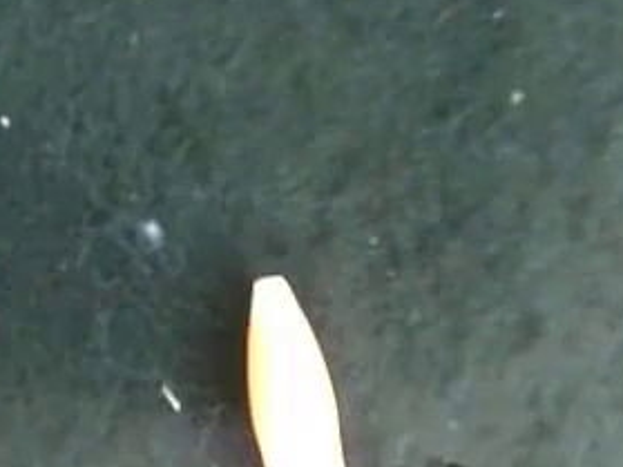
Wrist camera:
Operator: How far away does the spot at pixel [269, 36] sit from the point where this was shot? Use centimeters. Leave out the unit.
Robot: 13.8
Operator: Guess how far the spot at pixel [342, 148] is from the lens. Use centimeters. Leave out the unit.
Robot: 14.2
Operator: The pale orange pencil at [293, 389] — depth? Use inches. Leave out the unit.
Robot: 5.3
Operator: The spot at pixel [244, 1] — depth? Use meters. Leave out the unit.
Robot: 0.136
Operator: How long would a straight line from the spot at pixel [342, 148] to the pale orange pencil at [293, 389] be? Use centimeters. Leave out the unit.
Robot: 3.4
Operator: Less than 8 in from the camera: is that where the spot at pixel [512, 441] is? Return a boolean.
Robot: true
